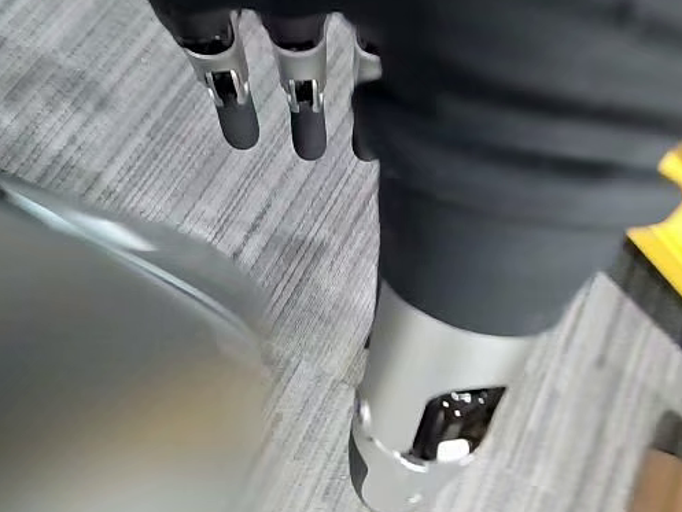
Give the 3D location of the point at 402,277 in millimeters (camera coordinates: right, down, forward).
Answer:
(13, 4, 87)

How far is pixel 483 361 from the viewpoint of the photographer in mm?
85

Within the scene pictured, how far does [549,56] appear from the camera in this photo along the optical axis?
56mm

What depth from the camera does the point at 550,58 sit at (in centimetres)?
5.6

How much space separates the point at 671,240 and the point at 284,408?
0.608 m

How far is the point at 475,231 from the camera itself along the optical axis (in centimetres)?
7.1

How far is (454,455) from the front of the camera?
0.117 m

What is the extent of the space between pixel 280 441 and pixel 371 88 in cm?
53.7

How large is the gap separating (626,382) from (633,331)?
0.109m

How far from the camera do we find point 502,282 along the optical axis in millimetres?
75

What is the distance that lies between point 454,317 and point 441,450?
5.1 centimetres

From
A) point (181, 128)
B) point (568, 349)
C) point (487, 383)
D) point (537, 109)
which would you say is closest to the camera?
point (537, 109)

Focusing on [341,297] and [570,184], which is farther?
[341,297]

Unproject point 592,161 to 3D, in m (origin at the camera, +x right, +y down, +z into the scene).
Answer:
(0.040, -0.015, 0.063)

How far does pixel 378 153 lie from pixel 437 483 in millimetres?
112

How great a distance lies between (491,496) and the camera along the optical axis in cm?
68.8

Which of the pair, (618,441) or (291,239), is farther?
(618,441)

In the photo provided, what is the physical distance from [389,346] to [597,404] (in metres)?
0.921

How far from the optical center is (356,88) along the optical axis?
0.079 meters

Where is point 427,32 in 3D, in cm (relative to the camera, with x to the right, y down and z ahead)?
(1.3, -3.2, 5.9)

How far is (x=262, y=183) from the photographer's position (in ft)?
1.769

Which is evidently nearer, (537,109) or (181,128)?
(537,109)

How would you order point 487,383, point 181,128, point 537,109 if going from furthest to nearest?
1. point 181,128
2. point 487,383
3. point 537,109
